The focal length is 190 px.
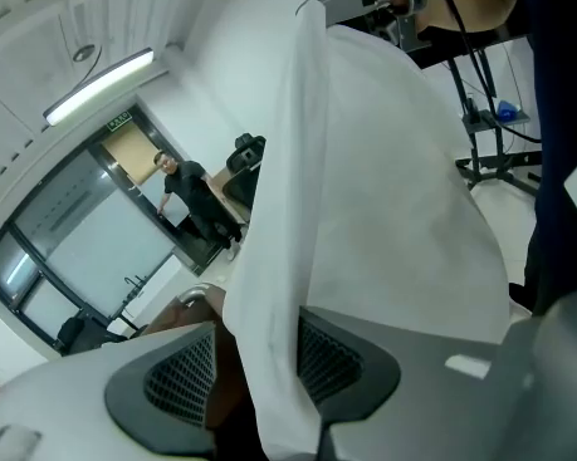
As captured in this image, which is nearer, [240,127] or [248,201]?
[248,201]

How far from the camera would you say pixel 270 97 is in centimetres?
186.6

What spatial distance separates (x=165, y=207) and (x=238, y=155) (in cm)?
203.0

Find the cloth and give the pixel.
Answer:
[385, 194]

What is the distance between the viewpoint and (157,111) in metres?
1.90

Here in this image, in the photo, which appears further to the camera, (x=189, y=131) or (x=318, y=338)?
(x=189, y=131)

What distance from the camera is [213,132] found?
7.980ft

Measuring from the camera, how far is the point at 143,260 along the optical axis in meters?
2.20

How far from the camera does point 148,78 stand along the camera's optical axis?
1664mm

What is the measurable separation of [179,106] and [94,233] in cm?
216.6

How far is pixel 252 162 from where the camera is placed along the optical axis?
0.99 meters

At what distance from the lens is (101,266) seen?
1.80 meters

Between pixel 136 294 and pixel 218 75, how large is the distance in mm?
3261

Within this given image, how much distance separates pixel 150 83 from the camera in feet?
5.74

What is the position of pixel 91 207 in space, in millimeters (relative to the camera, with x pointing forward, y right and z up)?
(1681, -2592, 273)

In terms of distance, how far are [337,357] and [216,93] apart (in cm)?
302.6

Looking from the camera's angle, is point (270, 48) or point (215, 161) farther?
point (215, 161)

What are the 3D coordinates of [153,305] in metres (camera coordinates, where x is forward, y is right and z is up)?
(1.678, -1.431, -0.863)
